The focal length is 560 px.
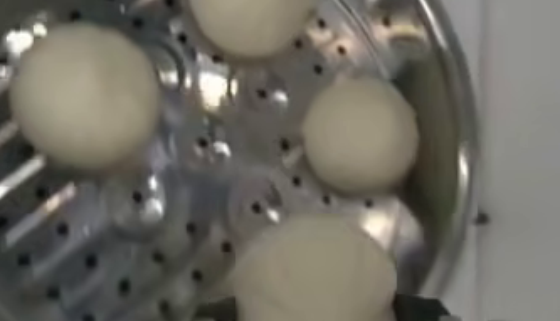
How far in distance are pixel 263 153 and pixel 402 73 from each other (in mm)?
106

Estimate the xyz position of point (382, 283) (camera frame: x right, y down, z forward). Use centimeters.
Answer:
(4.3, 5.2, 23.1)

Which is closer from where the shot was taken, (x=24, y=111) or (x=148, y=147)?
(x=24, y=111)

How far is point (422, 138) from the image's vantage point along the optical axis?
1.147ft

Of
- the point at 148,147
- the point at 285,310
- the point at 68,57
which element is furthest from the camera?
the point at 148,147

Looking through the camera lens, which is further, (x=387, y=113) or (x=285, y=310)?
(x=387, y=113)

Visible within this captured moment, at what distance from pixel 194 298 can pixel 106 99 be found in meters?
0.123

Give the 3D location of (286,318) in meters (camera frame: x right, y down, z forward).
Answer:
(0.003, 0.064, 0.223)

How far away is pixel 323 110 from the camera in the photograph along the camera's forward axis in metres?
0.350

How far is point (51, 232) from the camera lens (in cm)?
29.8

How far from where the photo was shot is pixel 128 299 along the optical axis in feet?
1.005

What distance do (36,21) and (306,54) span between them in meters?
0.163

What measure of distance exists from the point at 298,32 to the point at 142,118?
119mm

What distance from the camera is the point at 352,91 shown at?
35.4cm

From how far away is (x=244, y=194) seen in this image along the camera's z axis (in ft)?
1.116

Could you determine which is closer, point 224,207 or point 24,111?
point 24,111

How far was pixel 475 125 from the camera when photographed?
1.077 ft

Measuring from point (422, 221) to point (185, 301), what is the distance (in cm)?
15.0

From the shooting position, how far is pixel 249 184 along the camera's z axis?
34.2 cm

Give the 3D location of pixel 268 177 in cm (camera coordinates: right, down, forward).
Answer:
(-0.7, 1.1, 34.7)

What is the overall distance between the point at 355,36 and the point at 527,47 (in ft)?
0.960

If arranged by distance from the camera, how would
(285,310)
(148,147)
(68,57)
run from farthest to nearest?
(148,147), (68,57), (285,310)

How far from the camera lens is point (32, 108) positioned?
27.4cm
